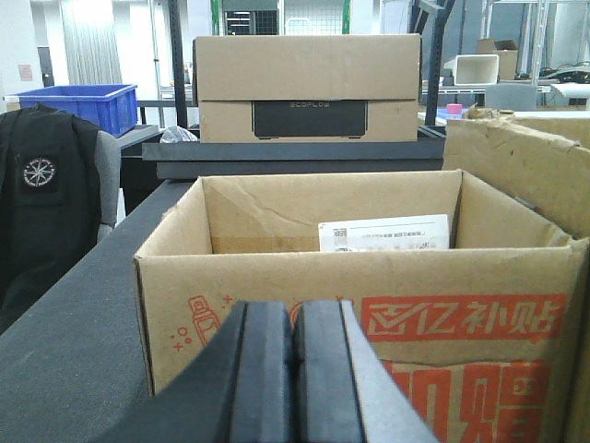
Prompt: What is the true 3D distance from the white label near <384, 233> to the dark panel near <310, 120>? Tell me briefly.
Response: That's roughly 64.8 cm.

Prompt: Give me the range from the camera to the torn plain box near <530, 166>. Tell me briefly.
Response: Roughly 28.6 cm.

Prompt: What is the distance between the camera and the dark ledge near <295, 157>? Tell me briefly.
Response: The depth is 95.0 cm.

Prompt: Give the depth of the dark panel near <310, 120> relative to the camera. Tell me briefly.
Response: That's 96.3 cm.

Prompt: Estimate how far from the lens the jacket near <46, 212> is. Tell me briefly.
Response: Estimated at 108.3 cm.

